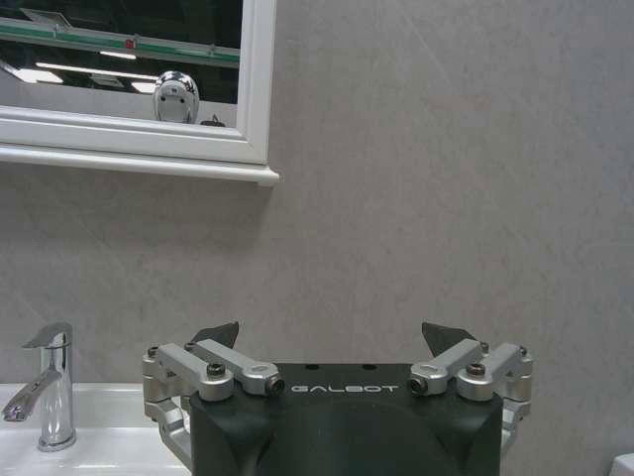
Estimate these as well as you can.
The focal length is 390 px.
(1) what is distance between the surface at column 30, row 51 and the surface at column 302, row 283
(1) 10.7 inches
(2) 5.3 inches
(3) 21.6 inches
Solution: 3
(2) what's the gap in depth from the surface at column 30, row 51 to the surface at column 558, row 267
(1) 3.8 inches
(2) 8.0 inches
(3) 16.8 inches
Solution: 2
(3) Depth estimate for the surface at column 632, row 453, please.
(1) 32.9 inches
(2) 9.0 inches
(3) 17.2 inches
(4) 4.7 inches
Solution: 1
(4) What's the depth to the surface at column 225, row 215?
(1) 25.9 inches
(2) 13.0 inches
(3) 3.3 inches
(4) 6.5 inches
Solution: 1
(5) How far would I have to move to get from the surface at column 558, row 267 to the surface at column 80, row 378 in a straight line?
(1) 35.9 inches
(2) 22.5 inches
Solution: 1
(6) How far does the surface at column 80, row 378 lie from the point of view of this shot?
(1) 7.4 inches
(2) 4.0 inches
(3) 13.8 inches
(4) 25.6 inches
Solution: 4
